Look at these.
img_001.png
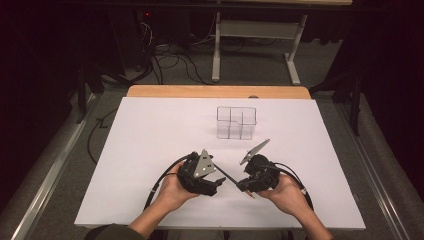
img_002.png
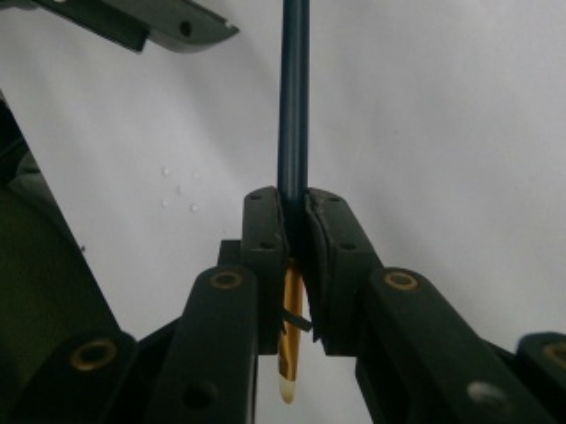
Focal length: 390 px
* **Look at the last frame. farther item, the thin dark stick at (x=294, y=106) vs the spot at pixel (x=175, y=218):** spot at pixel (x=175, y=218)
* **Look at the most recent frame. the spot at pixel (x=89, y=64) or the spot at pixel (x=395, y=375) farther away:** spot at pixel (x=89, y=64)
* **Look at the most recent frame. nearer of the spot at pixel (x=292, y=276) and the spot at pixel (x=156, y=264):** spot at pixel (x=292, y=276)
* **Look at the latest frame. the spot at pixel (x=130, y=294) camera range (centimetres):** 16.8
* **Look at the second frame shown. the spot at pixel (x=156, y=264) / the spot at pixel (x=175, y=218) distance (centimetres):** 2.2
